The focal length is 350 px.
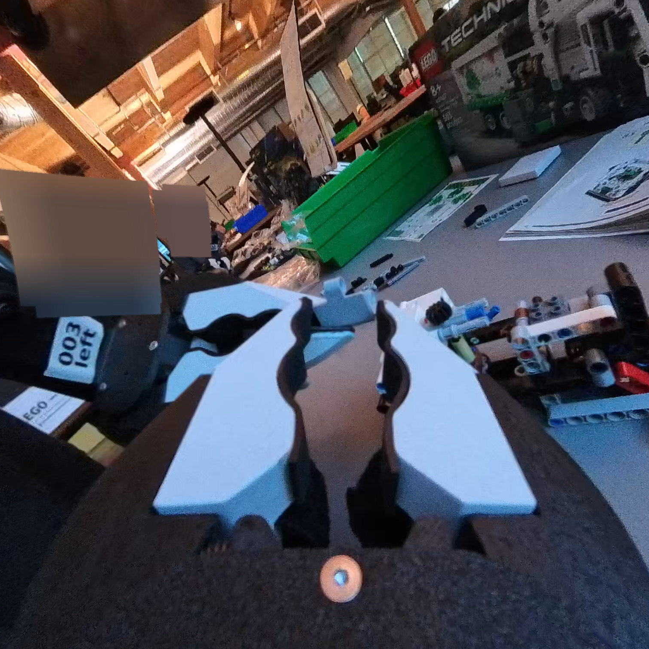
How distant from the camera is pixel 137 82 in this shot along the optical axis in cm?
524.1

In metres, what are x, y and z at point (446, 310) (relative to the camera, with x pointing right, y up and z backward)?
(0.063, 0.006, -0.172)

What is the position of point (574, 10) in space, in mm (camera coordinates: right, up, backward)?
(236, 293, -322)

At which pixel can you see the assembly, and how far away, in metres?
(582, 337), 0.145 metres

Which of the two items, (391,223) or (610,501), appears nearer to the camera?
(610,501)

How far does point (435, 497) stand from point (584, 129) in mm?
487

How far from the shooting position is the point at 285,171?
4.966 feet

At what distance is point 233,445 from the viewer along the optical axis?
7.5 centimetres

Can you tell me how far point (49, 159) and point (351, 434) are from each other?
683.0 centimetres

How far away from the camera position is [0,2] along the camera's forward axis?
278.3 cm

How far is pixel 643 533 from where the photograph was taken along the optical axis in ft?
0.373

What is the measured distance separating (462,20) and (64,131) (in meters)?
4.018

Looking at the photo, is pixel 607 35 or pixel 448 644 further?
pixel 607 35

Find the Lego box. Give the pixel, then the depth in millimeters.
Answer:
[605,38], 316 millimeters

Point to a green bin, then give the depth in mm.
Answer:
(372, 195), 566 mm

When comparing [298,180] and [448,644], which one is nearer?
[448,644]

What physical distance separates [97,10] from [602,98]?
4423 mm

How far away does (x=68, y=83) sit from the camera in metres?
3.334

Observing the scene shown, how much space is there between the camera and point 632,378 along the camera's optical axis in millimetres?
139

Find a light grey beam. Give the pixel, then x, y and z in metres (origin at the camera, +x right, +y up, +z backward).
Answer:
[623, 406], at (0.132, -0.036, -0.142)

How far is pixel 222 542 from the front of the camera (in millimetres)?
63

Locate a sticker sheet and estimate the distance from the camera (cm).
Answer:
(439, 208), 50.8 cm
